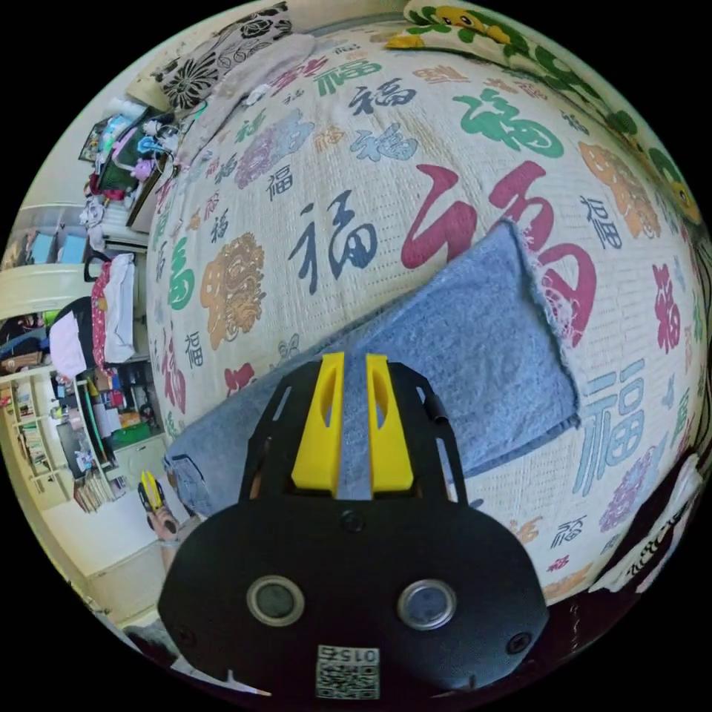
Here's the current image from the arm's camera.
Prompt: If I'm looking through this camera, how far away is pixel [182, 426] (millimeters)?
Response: 413 millimeters

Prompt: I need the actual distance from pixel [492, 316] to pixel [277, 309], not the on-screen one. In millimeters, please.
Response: 239 millimeters

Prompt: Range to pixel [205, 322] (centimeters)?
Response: 31.6 centimeters

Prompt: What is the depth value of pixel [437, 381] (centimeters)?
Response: 18.7 centimeters

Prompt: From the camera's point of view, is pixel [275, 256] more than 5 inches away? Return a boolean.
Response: true

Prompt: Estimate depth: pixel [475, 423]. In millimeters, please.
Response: 175 millimeters

